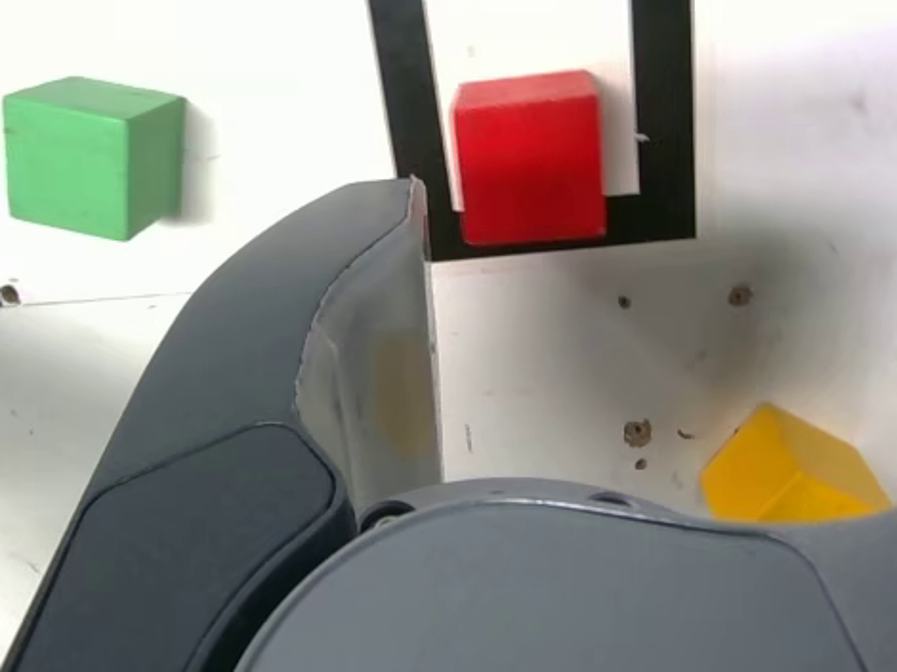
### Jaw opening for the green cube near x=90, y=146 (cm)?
5.3 cm.

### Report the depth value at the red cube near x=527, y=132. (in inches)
7.9 in.

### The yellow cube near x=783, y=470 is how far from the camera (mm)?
242 mm.

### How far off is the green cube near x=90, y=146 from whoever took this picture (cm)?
22.2 cm.

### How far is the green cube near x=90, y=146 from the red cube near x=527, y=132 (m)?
0.129 m.

